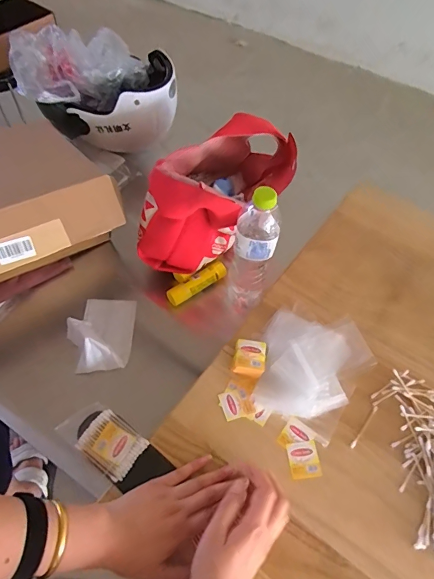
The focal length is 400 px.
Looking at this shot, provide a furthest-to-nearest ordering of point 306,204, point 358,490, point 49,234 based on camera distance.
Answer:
point 306,204 > point 49,234 > point 358,490

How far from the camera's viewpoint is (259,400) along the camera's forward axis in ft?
1.79

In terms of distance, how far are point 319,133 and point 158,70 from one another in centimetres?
144.2

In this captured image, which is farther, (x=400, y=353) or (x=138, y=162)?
(x=138, y=162)

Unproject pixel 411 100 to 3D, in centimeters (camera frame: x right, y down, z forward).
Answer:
(90.5, -88.2, 187.8)

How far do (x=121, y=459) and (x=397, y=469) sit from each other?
350 millimetres

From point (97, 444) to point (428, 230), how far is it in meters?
0.68

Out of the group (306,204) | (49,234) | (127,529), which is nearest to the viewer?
(127,529)

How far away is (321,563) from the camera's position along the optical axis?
0.45m

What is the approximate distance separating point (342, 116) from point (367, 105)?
12.0 cm

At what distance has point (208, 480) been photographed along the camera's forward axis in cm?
47.3

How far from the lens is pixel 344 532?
46.7cm

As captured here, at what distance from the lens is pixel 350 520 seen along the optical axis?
0.47 metres

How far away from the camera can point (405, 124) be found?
191.2 cm

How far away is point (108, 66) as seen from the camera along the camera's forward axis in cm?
78.1

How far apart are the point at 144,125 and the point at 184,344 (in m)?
0.45

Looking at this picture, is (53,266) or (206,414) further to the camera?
(53,266)

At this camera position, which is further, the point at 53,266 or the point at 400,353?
the point at 53,266

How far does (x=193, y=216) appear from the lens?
62.5 centimetres

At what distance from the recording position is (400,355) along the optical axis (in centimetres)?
61.2

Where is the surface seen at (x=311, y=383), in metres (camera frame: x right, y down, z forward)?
(0.130, 0.131, 0.551)

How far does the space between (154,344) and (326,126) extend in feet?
5.71

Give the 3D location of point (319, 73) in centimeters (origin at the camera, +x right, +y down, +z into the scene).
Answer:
(51.0, -107.4, 199.6)
